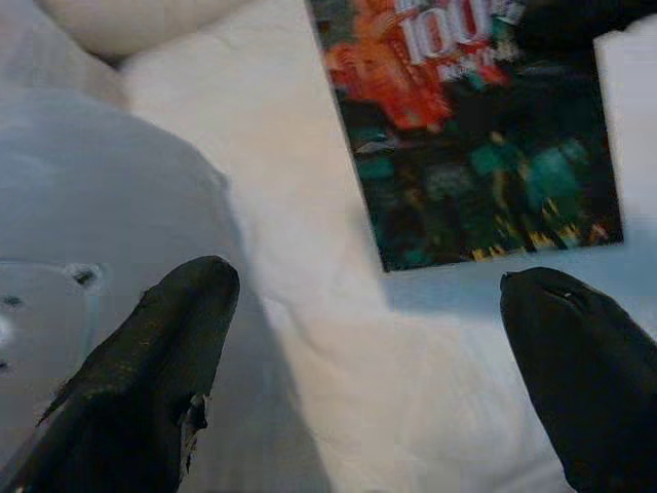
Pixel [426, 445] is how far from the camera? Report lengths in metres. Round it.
approximately 0.28 m
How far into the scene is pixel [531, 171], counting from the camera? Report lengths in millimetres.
approximately 233 mm
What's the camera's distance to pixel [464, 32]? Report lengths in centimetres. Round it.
approximately 22 cm
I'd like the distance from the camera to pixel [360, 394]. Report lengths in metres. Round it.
approximately 0.30 m
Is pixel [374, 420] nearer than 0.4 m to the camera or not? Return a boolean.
true
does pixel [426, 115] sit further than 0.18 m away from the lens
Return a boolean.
true
